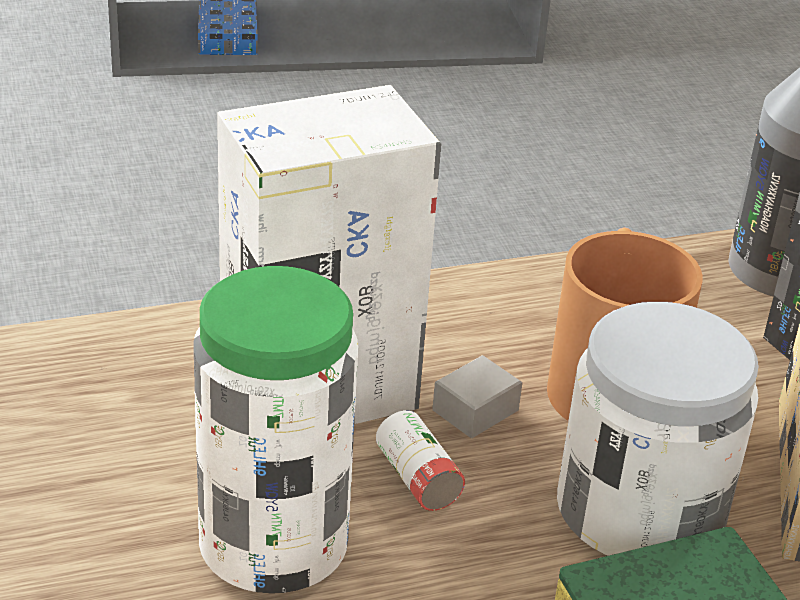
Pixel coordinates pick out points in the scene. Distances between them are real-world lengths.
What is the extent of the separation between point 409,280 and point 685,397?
0.161m

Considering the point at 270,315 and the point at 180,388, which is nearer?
the point at 270,315

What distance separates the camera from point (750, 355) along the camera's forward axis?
2.315 feet

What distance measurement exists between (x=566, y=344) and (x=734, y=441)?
0.131 m

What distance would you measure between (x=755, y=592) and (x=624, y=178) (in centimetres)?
157.0

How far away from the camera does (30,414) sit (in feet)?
2.631

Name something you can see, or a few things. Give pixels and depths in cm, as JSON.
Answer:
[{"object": "jar", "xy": [274, 427], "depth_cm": 64.2}]

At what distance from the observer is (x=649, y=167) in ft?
7.379

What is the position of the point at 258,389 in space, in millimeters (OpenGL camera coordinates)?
(-59, -37, -632)

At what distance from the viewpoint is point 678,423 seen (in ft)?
2.235

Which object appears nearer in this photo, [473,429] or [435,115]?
[473,429]

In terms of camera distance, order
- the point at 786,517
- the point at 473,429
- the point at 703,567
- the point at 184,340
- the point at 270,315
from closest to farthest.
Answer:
the point at 270,315 → the point at 703,567 → the point at 786,517 → the point at 473,429 → the point at 184,340

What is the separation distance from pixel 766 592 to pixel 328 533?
0.663ft

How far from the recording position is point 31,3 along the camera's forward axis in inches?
101.21

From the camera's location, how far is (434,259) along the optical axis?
2023 millimetres

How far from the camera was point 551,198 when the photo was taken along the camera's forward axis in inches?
85.17

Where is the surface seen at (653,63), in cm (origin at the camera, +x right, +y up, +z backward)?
(42.3, 39.5, -252.4)

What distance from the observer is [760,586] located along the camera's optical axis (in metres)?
0.693
